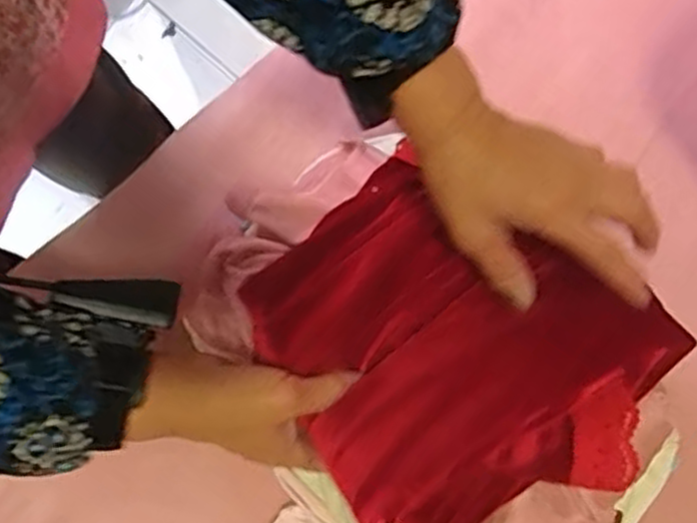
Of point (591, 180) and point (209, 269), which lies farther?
point (209, 269)

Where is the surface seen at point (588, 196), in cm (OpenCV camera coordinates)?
(13.7, -3.7, 40.1)

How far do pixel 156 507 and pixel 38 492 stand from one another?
9.2cm

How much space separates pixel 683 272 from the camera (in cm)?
58.9

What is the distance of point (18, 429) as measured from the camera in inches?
14.55

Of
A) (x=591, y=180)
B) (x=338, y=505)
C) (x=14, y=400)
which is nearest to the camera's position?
(x=14, y=400)

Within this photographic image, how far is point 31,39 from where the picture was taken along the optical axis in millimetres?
598

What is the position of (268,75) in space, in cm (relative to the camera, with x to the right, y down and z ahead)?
(-6.9, -16.4, 63.9)

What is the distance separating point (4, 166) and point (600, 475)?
551 mm

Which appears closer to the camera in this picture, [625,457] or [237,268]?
[625,457]

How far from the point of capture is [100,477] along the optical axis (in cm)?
54.4

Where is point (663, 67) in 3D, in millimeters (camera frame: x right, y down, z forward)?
(292, -179, 650)

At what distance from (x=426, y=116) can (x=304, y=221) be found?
17.3 cm

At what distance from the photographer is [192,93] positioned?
4.013 ft

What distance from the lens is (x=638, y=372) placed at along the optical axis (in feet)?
1.40

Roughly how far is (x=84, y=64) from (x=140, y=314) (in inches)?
14.10

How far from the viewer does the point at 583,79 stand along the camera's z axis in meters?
0.65

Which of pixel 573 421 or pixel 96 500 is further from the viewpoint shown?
pixel 96 500

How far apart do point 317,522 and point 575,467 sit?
202 mm

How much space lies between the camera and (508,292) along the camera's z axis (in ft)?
1.38

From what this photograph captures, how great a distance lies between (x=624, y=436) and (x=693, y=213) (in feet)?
0.88

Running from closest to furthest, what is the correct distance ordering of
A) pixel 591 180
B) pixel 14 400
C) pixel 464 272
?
1. pixel 14 400
2. pixel 591 180
3. pixel 464 272

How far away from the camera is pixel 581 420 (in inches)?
16.53
